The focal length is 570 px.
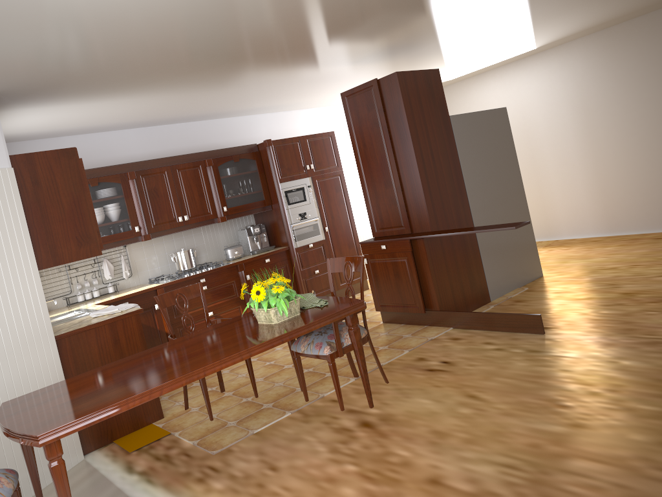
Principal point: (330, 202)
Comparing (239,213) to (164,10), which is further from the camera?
(239,213)

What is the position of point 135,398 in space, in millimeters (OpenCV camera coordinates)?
(-746, 748, 2181)

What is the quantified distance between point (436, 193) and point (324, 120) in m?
3.15

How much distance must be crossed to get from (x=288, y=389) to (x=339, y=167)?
11.4 feet

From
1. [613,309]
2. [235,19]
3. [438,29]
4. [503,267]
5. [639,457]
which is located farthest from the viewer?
[503,267]

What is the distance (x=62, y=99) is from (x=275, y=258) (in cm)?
288

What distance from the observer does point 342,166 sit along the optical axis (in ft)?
25.9

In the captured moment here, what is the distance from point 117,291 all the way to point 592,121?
19.1ft

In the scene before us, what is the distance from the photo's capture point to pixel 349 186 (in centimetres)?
791

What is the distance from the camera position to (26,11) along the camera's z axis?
8.47ft

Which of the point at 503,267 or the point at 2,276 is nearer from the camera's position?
the point at 2,276

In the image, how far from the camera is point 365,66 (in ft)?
18.5

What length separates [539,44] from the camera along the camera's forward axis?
677 cm

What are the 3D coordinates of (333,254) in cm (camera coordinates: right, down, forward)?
(4, 62, 688)

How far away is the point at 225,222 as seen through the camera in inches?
263

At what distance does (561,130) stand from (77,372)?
20.3ft

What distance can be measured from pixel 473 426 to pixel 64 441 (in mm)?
2540

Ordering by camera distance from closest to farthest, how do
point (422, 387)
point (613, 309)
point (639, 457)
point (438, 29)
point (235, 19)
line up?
point (639, 457) → point (235, 19) → point (422, 387) → point (613, 309) → point (438, 29)

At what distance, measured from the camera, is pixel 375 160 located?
5204 millimetres

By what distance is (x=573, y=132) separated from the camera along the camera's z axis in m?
7.23

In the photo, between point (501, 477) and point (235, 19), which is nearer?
point (501, 477)

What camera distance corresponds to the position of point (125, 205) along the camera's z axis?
5523 millimetres

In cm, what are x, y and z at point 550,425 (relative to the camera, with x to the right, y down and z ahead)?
(107, 108, 278)
